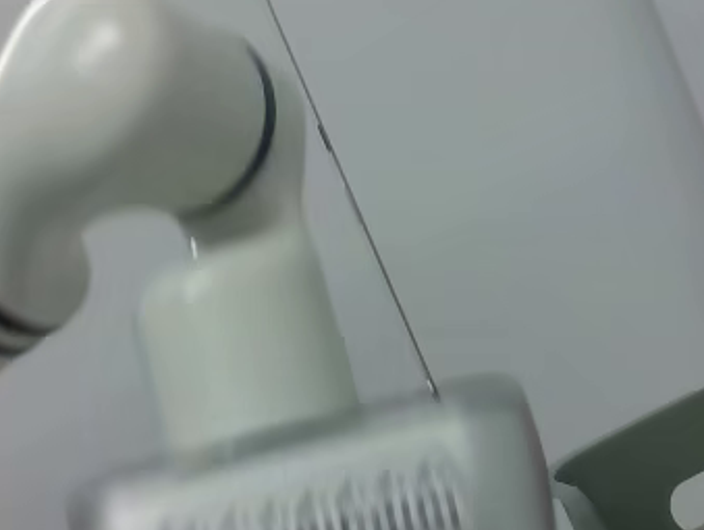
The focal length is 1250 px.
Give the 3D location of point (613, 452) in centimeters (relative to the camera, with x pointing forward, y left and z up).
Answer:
(60.4, -12.6, -9.0)

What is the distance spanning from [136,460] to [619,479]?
0.457m

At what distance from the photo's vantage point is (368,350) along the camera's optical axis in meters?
0.956

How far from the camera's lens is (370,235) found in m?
0.957

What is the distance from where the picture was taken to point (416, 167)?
95.6 centimetres

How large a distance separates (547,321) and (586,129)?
14.7 cm

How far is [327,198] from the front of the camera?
956 mm

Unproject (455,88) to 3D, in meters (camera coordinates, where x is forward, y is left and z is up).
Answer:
(0.956, -0.078, 0.133)

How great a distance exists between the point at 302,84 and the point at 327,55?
1.13 inches

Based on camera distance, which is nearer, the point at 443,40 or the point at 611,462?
the point at 611,462

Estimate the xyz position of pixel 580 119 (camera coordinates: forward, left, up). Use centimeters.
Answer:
(95.5, -17.2, 11.0)

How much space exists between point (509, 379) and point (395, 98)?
0.755ft

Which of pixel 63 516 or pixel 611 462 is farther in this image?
pixel 63 516

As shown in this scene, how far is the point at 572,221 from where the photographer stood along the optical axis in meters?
0.955

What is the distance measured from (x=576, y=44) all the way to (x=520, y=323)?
8.41 inches

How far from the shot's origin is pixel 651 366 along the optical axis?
0.955 meters

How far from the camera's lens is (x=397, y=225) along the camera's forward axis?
95.6cm

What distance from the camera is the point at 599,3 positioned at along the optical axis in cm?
95.5

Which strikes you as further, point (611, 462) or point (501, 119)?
point (501, 119)

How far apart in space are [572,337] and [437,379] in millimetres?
107

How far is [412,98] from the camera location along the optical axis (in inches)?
37.64
